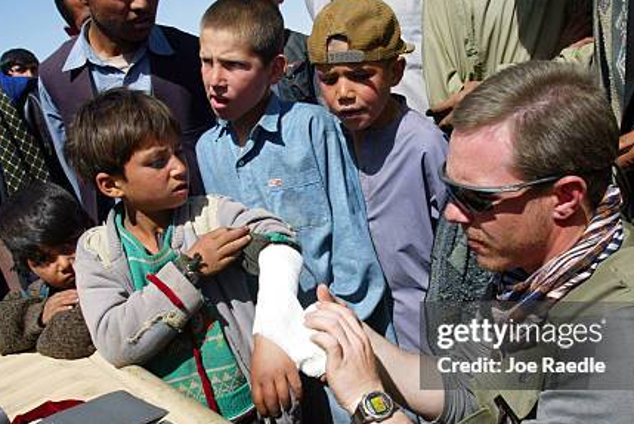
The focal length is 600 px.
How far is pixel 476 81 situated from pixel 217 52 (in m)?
1.29

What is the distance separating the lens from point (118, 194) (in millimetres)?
2297

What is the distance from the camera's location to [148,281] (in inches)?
84.5

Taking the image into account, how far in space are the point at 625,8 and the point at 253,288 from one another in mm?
1801

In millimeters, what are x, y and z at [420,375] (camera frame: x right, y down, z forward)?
(345, 546, 1969)

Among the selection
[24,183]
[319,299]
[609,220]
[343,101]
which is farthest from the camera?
[24,183]

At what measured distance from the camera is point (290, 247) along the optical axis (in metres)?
2.13

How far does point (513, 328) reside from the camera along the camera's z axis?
170 centimetres

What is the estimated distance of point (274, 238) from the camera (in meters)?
2.12

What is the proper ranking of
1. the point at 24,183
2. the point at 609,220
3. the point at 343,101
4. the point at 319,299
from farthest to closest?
the point at 24,183
the point at 343,101
the point at 319,299
the point at 609,220

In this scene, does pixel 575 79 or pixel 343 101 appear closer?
pixel 575 79

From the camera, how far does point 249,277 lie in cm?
231

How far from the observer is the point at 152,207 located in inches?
89.2

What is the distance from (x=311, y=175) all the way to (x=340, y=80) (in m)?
0.42

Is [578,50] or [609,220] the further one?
[578,50]

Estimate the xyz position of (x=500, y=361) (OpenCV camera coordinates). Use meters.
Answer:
(0.53, 0.43, 1.69)

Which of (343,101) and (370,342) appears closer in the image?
(370,342)

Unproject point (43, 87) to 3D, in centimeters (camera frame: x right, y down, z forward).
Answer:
(-141, -64, 320)

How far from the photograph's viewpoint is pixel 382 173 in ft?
8.56

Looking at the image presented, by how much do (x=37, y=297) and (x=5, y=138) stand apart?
3.54 feet

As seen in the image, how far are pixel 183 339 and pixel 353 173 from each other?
3.44 ft

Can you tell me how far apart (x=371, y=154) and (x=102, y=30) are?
1.52 meters

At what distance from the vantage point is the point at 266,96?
2.76m
